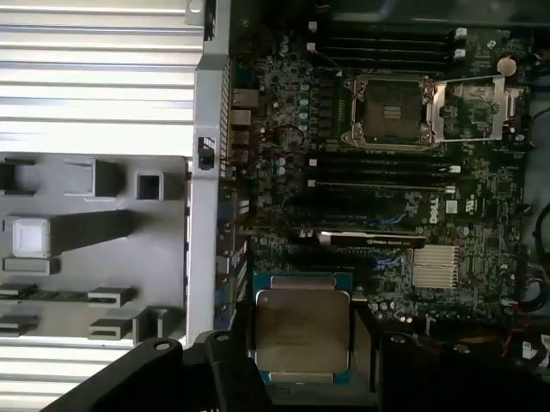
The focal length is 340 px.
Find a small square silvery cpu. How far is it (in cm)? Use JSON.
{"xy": [31, 232], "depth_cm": 23.8}
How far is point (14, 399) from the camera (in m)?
0.397
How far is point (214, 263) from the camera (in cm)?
20.9
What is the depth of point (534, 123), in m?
0.362
